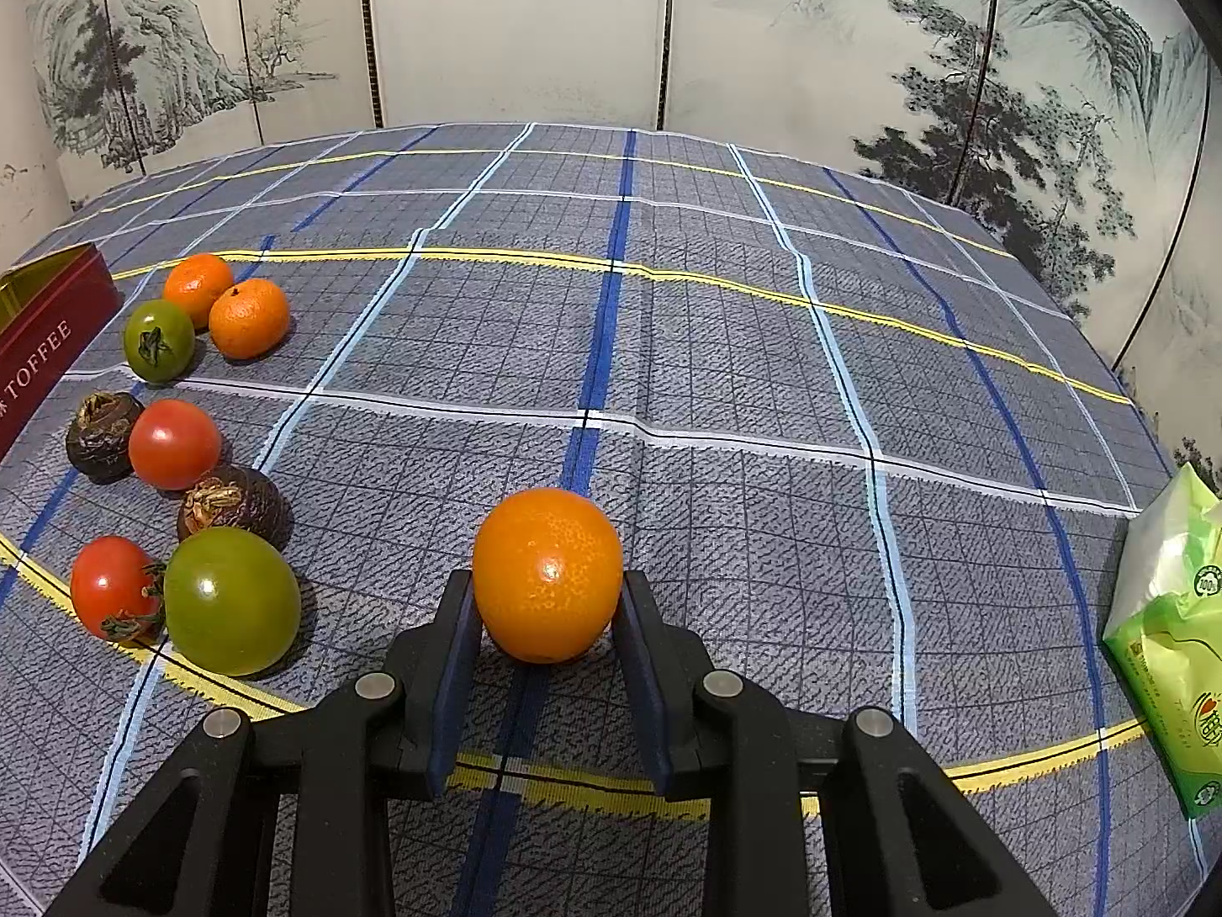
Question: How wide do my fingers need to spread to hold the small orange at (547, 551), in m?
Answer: 0.030

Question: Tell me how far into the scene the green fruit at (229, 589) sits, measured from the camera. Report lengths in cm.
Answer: 9.6

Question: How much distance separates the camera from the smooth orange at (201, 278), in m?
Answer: 0.201

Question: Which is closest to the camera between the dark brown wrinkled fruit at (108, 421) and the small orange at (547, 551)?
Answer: small orange

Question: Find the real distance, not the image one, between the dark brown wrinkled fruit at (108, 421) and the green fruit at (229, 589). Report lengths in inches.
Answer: 4.5

